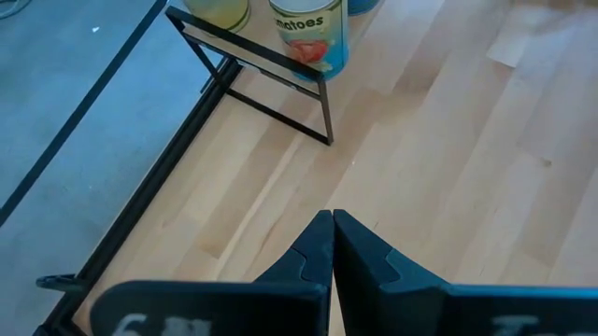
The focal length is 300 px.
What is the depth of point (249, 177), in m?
0.46
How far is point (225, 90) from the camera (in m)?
0.51
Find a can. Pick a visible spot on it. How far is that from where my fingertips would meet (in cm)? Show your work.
Where the fingertips would meet: pixel (329, 224), depth ~ 11.0 cm
Can: pixel (310, 20), depth ~ 23.8 cm
Ahead = object depth - fingertip depth = 23.8 - 11.0 = 12.8 cm
Right of the fingertips ~ -0.3 cm
Down from the fingertips ~ -13.9 cm
Total distance = sqrt(ahead**2 + right**2 + down**2) = sqrt(12.8**2 + (-0.3)**2 + (-13.9)**2) = 18.9 cm
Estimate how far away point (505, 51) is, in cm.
45.3
